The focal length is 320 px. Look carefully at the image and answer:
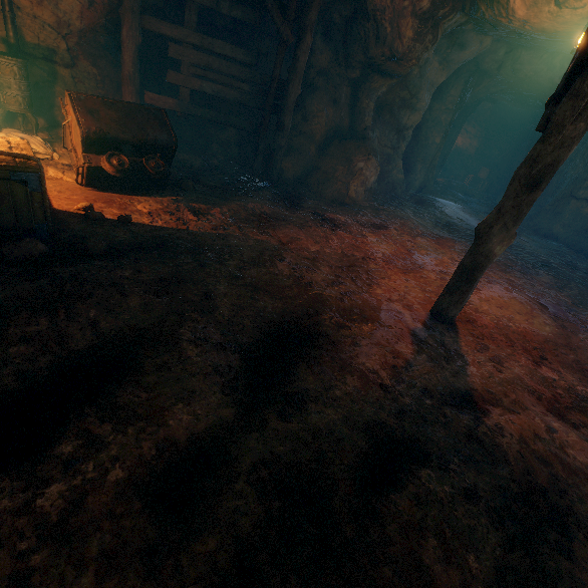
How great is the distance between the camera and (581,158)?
40.9ft

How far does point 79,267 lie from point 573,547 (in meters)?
4.85

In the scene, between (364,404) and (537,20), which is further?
(537,20)

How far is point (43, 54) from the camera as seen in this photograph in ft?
21.8

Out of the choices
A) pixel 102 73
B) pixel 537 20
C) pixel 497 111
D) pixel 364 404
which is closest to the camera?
pixel 364 404

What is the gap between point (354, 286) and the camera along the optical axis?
4.93 m

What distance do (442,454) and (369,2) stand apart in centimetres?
923

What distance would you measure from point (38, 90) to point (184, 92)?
293cm

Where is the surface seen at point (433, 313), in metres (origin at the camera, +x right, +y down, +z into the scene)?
(2.08, 0.29, 4.82)

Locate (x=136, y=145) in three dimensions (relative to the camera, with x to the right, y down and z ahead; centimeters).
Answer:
(-258, -243, 524)

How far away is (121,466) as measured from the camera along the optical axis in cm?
192

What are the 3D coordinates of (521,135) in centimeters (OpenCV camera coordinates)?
(1349, -938, 1937)

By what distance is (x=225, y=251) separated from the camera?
4590 millimetres

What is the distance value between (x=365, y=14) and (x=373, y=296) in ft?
23.8

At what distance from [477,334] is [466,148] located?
66.0ft

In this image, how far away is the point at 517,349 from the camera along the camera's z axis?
4728 millimetres

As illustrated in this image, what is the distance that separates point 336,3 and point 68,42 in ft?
19.8

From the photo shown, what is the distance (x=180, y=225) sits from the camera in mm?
4967

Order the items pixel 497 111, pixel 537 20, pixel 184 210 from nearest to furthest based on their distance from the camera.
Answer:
1. pixel 184 210
2. pixel 537 20
3. pixel 497 111

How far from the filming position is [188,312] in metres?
3.24

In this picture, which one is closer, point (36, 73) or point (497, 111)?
point (36, 73)

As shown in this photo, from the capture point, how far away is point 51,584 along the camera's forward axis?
1.44m

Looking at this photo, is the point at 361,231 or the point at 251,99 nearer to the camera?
the point at 361,231
